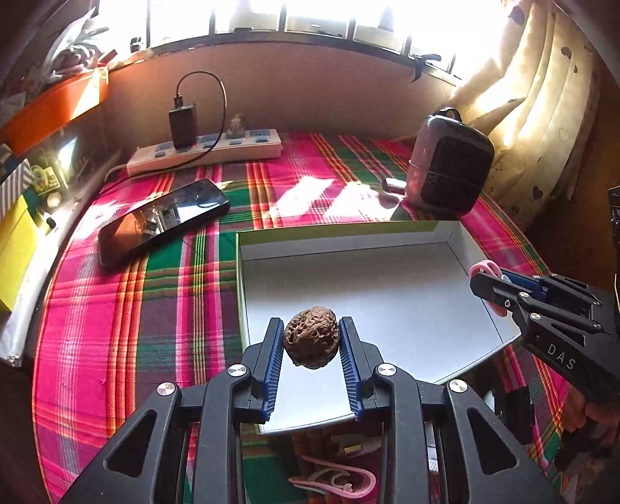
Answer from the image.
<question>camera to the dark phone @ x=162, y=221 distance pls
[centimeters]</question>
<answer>21.5 centimeters.</answer>
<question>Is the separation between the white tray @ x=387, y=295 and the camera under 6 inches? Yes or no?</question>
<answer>No.</answer>
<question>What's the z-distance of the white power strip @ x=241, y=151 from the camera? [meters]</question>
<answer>0.319 meters.</answer>
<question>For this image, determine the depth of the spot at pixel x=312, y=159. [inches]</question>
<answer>14.0 inches.</answer>
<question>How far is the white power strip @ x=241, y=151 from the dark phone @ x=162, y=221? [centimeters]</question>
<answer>17.0 centimeters.</answer>
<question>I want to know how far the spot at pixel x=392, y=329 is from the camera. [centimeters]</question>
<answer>18.1 centimeters.</answer>
